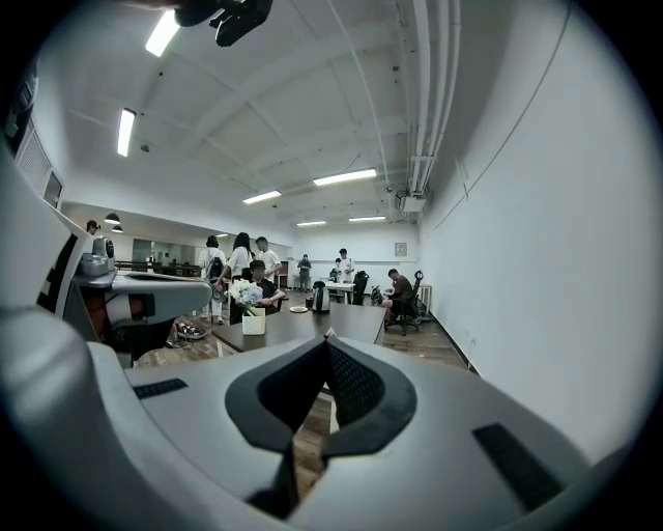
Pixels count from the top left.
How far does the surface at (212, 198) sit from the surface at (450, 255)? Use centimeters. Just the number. 592.5
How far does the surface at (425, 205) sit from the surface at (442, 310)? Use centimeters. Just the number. 307.4
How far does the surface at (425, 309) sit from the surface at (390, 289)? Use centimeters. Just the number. 157.1
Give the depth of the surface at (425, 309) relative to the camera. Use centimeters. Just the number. 386.2
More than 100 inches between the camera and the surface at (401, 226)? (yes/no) yes
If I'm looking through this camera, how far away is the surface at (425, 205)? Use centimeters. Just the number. 410.2
